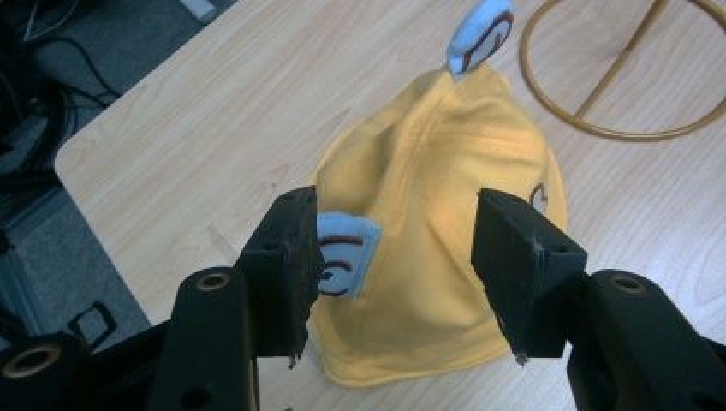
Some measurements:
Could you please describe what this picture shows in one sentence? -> A black two-fingered gripper is held over a yellow fabric hat with light blue patches, which lies on a light wood-grain table near a round, gold-coloured frame.
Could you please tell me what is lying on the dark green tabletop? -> The tabletop is actually light wood-grain.
please estimate depth for the hat at 437,249
(Unit: cm) -> 17.8 centimeters
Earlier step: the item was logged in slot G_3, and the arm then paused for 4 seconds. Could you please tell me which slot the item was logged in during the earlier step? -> The item was logged in slot G_3.
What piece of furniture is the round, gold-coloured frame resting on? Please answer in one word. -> Table
